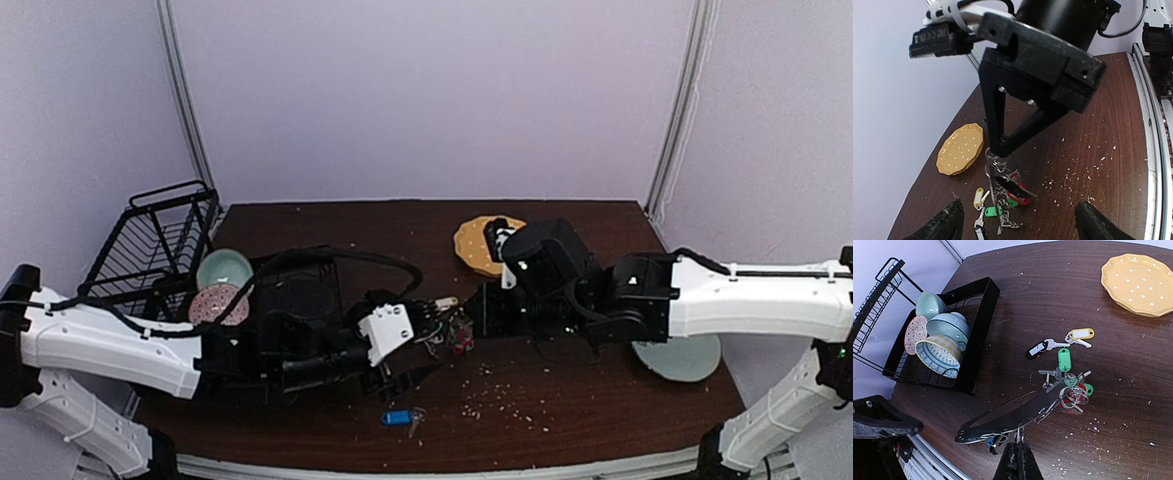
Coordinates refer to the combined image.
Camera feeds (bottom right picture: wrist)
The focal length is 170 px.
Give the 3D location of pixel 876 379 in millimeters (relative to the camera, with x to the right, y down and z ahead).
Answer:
(-538, 82, 503)

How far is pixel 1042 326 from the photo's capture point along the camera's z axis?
35.1 cm

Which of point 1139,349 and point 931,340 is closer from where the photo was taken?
point 1139,349

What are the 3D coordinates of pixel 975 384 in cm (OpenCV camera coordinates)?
(-8.6, 5.7, 36.3)

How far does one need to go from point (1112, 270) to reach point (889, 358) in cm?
72.7

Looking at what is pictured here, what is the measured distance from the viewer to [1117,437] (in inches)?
8.43

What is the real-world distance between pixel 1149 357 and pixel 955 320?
38.1cm

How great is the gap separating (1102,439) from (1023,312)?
0.312m

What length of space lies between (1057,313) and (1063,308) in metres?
0.016

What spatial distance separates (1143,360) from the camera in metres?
0.239

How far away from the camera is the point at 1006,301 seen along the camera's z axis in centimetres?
42.8

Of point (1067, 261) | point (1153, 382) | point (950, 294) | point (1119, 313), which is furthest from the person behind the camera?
point (950, 294)

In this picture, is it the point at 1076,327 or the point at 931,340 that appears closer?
the point at 931,340

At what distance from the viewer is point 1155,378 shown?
219 millimetres

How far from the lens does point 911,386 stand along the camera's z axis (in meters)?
0.466

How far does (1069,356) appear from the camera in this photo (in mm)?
297

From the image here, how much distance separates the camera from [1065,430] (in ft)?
0.835
